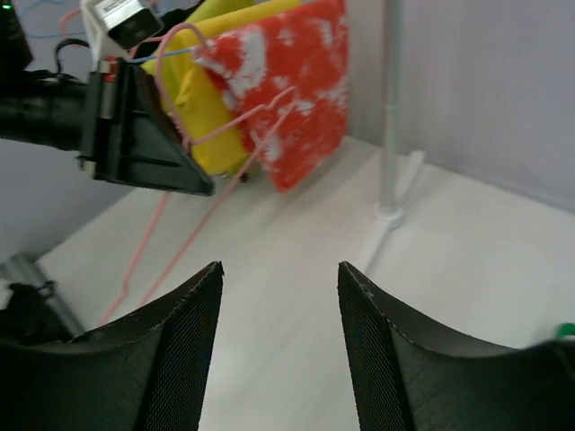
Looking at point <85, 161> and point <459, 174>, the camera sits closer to point <85, 161>.
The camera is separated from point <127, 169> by 30.2 centimetres.
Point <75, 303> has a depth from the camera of 68.3 centimetres.
